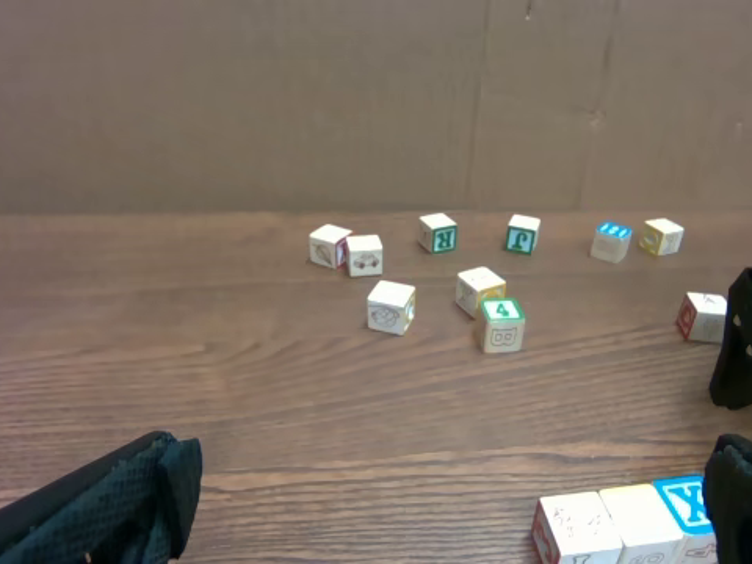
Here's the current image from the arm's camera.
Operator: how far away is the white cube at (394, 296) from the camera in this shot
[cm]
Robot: 39.8 centimeters
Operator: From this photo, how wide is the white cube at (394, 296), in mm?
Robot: 38 millimeters
